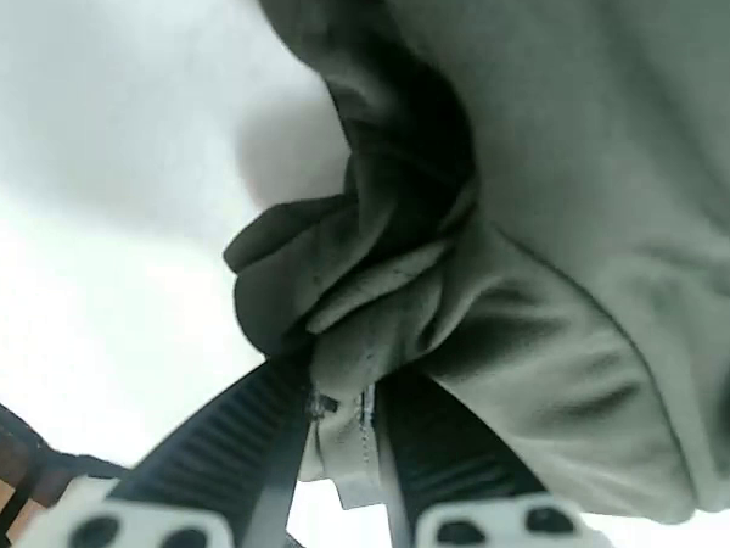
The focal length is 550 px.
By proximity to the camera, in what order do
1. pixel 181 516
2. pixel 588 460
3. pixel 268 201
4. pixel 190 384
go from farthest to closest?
pixel 190 384
pixel 588 460
pixel 268 201
pixel 181 516

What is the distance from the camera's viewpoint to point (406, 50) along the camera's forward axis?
10.1cm

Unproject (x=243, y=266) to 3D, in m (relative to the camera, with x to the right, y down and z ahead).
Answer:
(-0.030, -0.002, 0.135)

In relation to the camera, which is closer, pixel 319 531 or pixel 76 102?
pixel 76 102

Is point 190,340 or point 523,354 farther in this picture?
point 190,340

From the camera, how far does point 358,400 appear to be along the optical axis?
0.127m

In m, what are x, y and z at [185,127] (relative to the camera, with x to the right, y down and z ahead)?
(-0.038, -0.031, 0.116)

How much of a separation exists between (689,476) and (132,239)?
163 mm

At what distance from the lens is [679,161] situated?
10.9 cm

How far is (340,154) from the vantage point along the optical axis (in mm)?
113

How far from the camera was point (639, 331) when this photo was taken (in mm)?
130

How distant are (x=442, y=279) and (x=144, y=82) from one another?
0.075m

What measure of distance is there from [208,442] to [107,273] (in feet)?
0.234

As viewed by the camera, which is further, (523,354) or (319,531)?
(319,531)

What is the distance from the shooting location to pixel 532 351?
0.424 ft

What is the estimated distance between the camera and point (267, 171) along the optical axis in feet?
0.392

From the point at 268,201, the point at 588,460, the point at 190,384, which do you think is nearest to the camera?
the point at 268,201

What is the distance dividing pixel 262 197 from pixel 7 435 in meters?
0.154

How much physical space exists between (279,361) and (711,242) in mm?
98

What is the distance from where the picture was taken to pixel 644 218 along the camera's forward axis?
0.115m

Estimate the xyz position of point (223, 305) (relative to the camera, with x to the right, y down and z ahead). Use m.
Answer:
(-0.038, 0.008, 0.147)

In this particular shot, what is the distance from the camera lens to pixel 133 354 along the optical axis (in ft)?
0.545

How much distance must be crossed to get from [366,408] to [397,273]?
1.25 inches
